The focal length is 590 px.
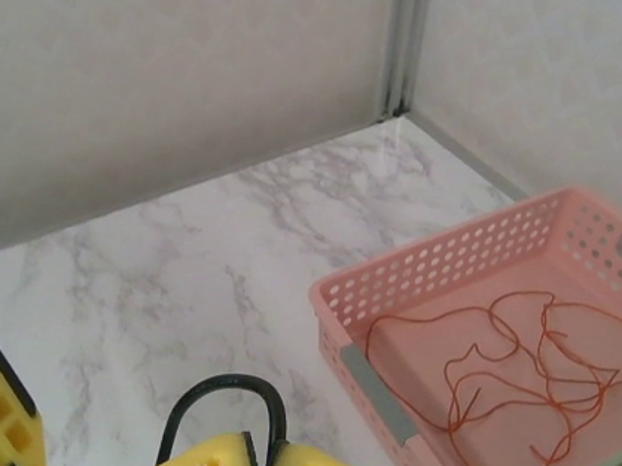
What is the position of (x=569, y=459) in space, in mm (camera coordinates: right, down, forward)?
(192, 170, 452)

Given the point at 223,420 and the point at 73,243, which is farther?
the point at 73,243

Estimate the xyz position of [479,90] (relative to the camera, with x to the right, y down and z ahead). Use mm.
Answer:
(201, -171, 730)

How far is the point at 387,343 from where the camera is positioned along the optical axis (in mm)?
526

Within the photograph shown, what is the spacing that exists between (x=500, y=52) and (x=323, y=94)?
23.1cm

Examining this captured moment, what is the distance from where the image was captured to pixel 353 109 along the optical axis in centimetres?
84.8

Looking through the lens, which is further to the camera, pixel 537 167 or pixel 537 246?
pixel 537 167

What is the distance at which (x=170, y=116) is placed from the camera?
69.3cm

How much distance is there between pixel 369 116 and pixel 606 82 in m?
0.353

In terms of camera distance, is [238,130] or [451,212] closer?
[451,212]

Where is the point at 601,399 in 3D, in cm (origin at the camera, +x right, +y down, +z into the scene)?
(23.3, 13.5, 49.0)

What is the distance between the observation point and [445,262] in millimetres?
541

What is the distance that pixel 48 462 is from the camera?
0.435 meters

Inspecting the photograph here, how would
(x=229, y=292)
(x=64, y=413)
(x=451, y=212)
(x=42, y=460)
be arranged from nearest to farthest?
(x=42, y=460) → (x=64, y=413) → (x=229, y=292) → (x=451, y=212)

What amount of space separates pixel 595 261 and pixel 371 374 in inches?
11.13

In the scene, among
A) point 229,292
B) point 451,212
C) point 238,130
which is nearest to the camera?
point 229,292

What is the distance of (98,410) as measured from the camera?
1.543ft

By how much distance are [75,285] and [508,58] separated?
525mm

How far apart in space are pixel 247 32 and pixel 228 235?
242mm

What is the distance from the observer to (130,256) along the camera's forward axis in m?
0.604

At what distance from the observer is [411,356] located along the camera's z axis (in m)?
0.518

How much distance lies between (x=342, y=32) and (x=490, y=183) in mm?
264

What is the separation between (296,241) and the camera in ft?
2.051
